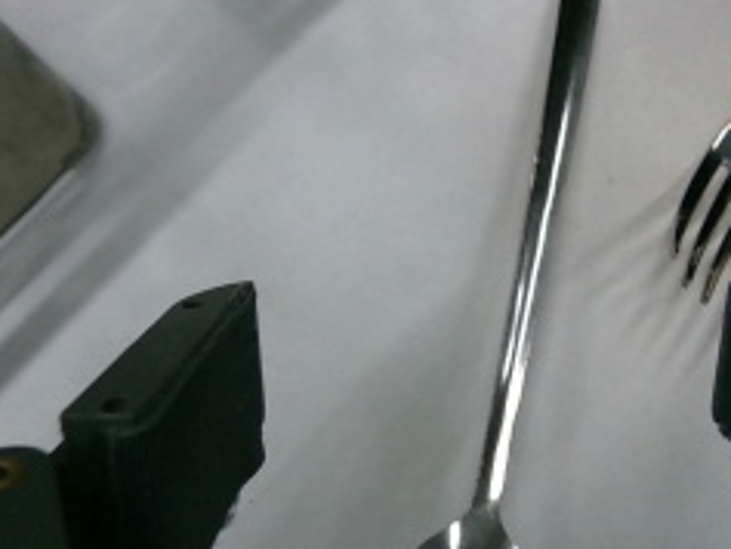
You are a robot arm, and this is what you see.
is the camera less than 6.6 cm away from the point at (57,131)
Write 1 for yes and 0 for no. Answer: 0
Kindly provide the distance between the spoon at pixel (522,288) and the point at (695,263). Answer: 4.1 cm
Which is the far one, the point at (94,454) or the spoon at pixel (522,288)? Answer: the spoon at pixel (522,288)
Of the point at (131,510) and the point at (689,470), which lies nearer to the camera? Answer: the point at (131,510)
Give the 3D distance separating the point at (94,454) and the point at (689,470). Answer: 12.4 cm
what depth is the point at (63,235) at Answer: 16.3 cm
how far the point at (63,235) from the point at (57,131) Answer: 2.4 cm
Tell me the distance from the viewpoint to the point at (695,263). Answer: 14.8 cm
